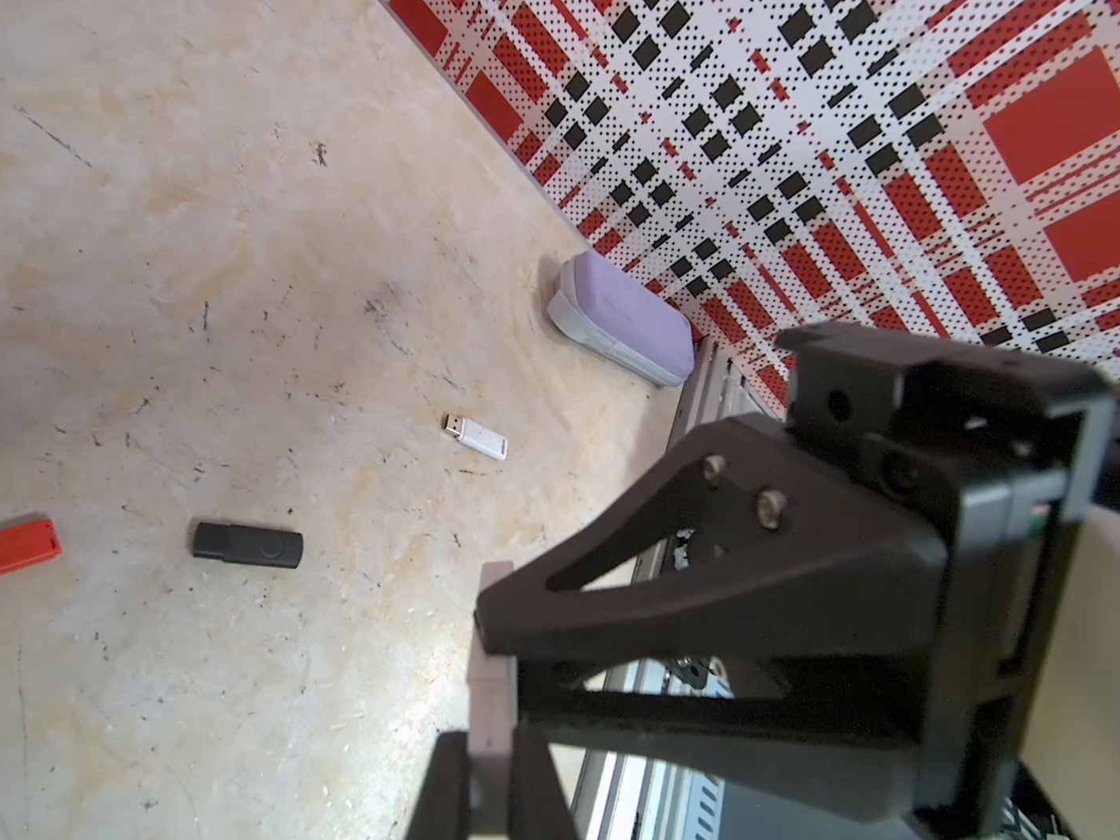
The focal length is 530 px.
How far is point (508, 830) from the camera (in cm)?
8.3
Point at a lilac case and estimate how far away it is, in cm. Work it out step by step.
Pixel: (622, 320)
Edge pixels: (601, 355), (648, 290)
Span in the image = √((648 - 601)² + (355 - 290)²) = 80 px
Real span ≈ 8.3 cm
Depth = focal length · real span / span in the image = 530 · 8.3 / 80 = 55.0 cm
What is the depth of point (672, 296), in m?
0.68
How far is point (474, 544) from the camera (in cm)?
37.9
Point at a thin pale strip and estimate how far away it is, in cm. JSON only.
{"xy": [492, 708], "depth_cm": 9.7}
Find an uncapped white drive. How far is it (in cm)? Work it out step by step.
Pixel: (476, 435)
Edge pixels: (443, 420), (507, 452)
Span in the image = √((507 - 443)² + (452 - 420)²) = 72 px
Real span ≈ 5.6 cm
Depth = focal length · real span / span in the image = 530 · 5.6 / 72 = 41.2 cm
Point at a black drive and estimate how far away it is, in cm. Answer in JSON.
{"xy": [250, 546], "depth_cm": 28.5}
